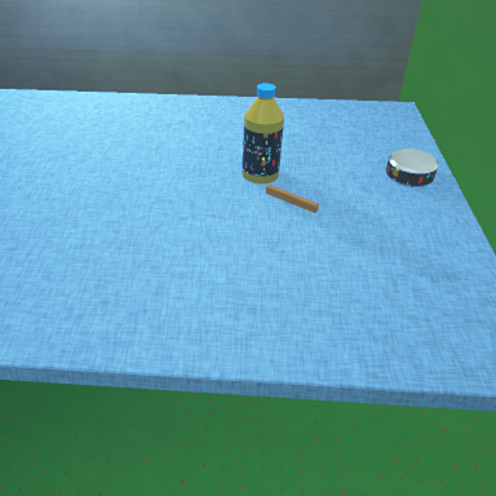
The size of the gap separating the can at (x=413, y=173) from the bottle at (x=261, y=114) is 7.7 inches.
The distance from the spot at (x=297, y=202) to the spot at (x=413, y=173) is 8.5 inches.
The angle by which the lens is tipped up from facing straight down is 51 deg.
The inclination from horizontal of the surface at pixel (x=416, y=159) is 0 deg.
